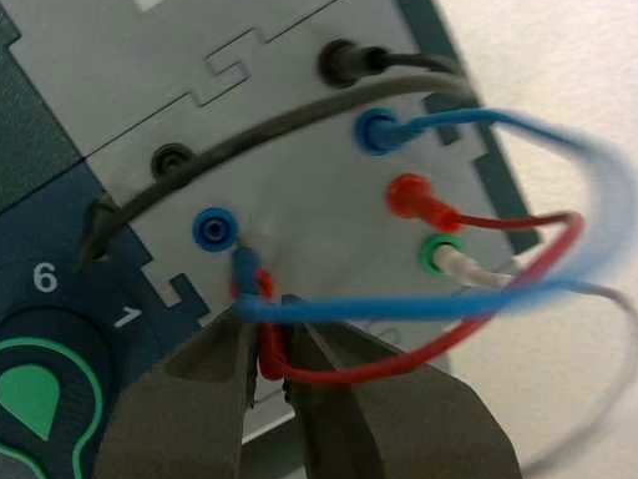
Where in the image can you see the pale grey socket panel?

(299, 191)

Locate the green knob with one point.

(31, 403)

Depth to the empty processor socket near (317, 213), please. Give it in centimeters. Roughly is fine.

Not visible.

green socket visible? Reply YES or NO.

YES.

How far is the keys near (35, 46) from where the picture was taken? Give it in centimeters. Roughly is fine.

No keys in view.

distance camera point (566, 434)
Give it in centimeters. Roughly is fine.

33

